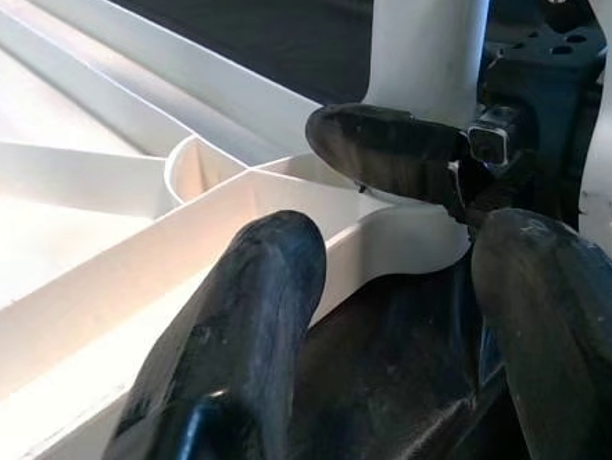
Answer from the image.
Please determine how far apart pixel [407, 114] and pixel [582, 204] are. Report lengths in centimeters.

~6.7 centimeters

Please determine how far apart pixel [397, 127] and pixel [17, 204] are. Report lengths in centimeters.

~16.7 centimeters

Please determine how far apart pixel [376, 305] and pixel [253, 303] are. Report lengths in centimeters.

~13.3 centimeters

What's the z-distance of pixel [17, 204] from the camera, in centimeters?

~24.4 centimeters

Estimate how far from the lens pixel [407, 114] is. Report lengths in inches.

~7.2 inches

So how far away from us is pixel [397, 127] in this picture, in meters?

~0.174 meters

